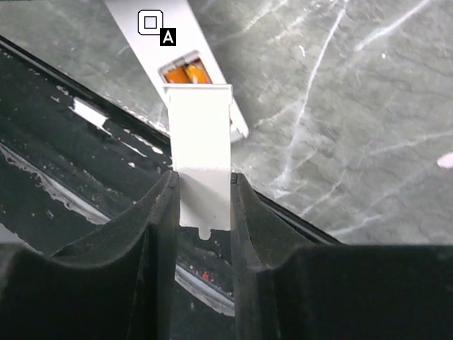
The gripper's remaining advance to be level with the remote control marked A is seven centimetres.
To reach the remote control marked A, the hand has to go left.
